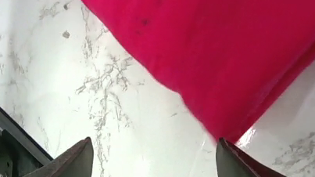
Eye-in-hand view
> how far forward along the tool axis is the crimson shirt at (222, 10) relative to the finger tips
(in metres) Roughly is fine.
0.05 m
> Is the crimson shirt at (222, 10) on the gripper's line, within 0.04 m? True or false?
false
